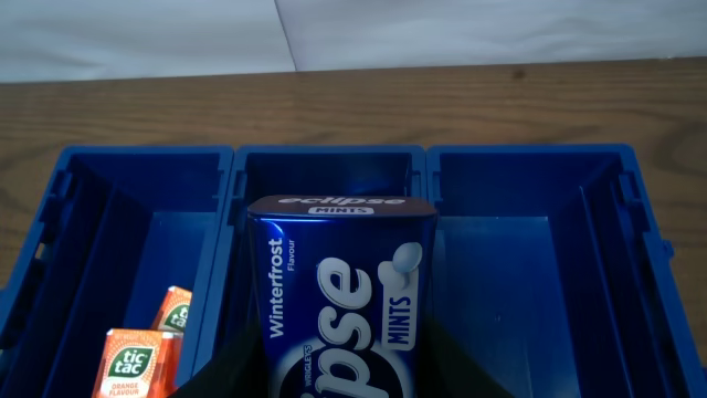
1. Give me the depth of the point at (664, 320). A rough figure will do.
145 millimetres
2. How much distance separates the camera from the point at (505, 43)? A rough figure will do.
273 millimetres
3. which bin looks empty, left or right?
The right bin looks empty.
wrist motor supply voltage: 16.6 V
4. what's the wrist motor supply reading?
16.6 V
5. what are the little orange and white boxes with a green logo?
Orange flavour Tic Tacs
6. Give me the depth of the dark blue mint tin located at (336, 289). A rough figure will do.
69 millimetres
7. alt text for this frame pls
A wrist camera view of an Eclipse mints tin in front of three blue bins on a wooden surface, with Tic Tac boxes in the left bin.
